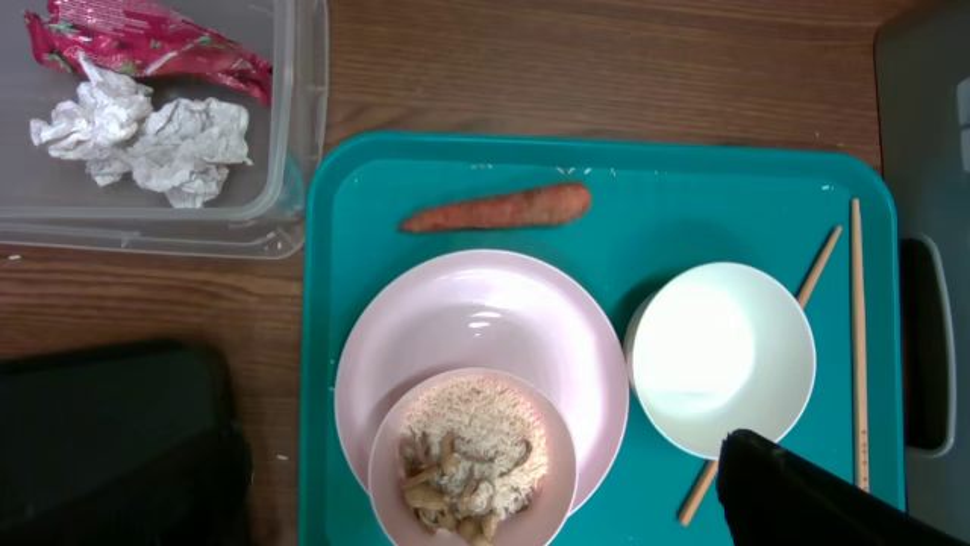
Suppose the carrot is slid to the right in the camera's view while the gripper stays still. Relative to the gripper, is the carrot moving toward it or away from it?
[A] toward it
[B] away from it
B
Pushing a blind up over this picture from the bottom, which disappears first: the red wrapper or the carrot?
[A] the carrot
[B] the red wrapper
A
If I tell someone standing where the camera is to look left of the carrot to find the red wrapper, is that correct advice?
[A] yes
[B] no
A
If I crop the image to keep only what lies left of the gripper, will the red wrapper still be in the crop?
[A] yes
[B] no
A
